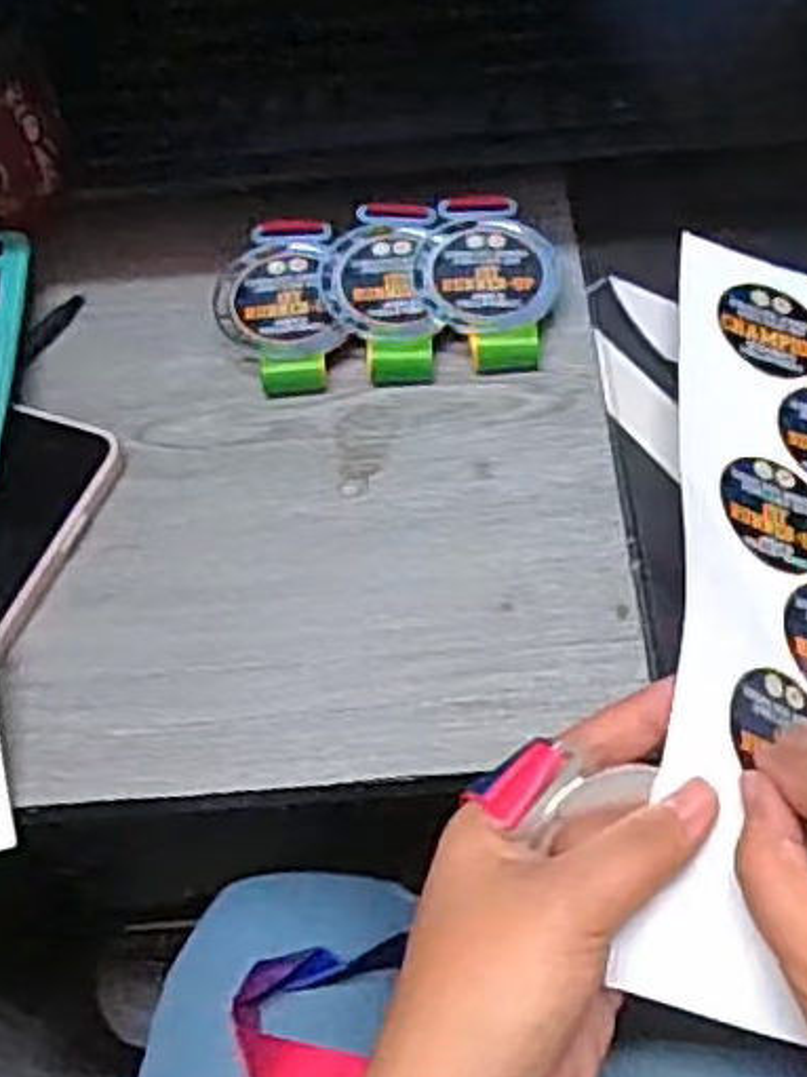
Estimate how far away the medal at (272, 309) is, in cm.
50.2
